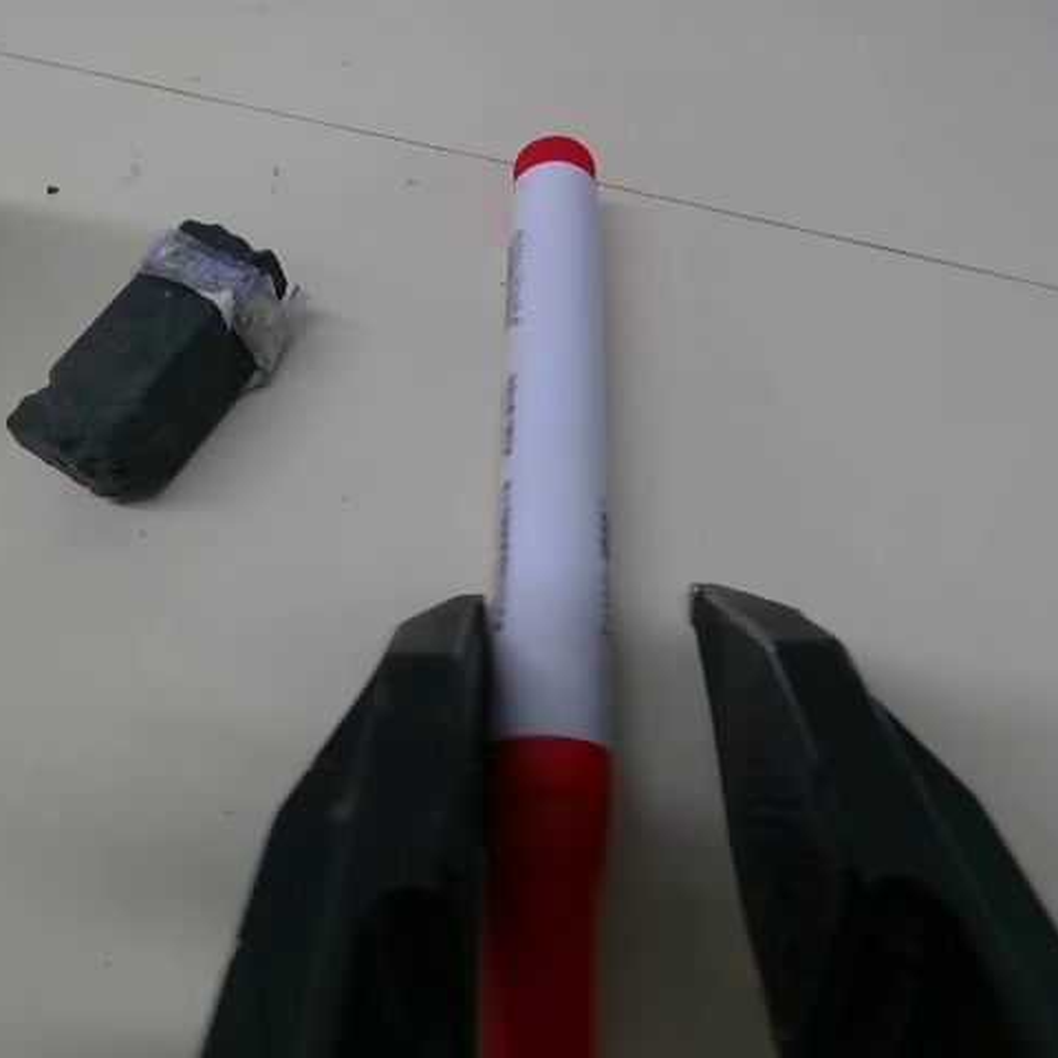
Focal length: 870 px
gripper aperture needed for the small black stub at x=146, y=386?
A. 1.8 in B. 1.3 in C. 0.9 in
C
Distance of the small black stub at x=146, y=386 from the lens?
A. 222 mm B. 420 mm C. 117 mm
C
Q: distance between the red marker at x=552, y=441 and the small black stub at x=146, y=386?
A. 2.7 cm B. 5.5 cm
B
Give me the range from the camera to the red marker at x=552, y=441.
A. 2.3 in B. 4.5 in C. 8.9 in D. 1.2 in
B
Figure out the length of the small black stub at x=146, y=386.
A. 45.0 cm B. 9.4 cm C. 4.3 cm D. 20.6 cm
C
